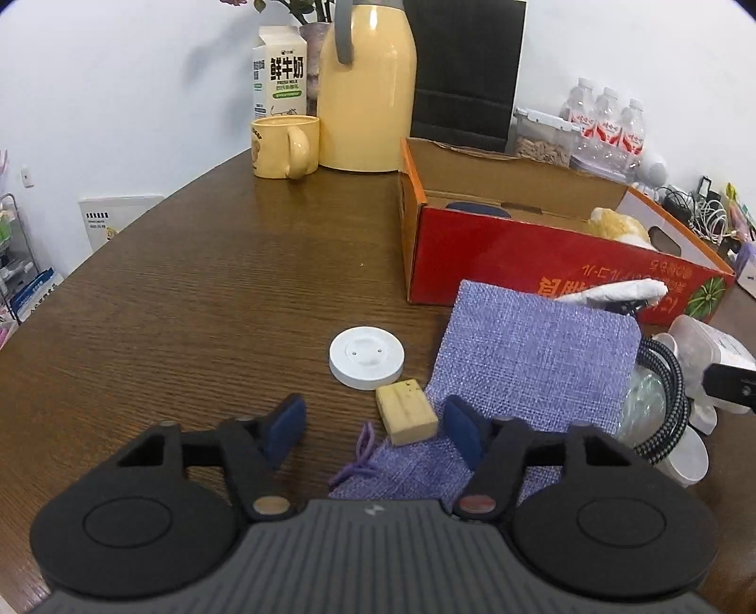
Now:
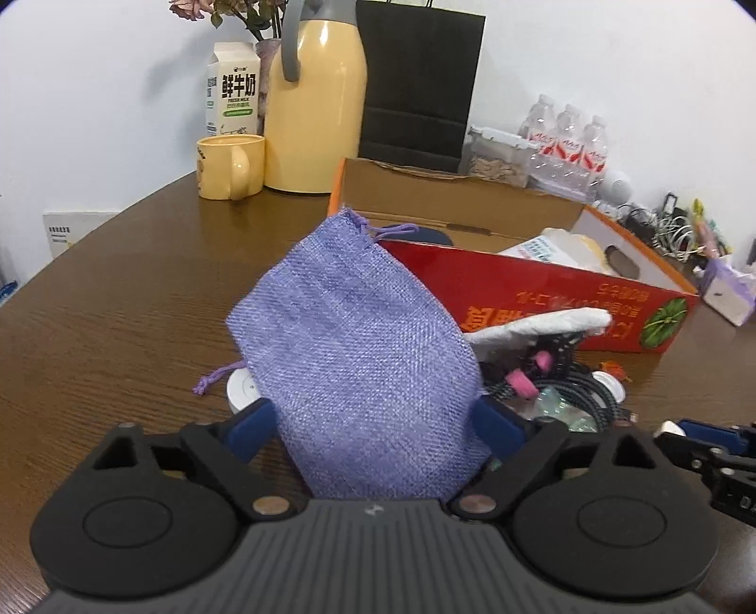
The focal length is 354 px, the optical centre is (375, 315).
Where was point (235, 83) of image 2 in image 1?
[283, 66]
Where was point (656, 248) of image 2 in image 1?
[693, 230]
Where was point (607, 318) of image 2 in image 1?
[665, 288]
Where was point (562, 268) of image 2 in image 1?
[616, 244]
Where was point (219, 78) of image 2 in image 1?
[267, 61]
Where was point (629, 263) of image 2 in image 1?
[671, 243]
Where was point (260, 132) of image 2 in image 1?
[311, 113]
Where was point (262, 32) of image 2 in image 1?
[306, 16]
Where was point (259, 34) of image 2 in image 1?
[302, 18]
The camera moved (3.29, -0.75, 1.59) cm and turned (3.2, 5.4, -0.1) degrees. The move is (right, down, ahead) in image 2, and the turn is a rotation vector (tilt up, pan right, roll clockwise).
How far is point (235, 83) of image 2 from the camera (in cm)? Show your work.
Match in image 1: (283, 66)
Lens distortion: too large to triangulate
Depth: about 43.6 cm
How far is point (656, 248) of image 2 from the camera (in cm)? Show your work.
Match in image 1: (693, 230)
Lens distortion: too large to triangulate
Depth: about 59.7 cm
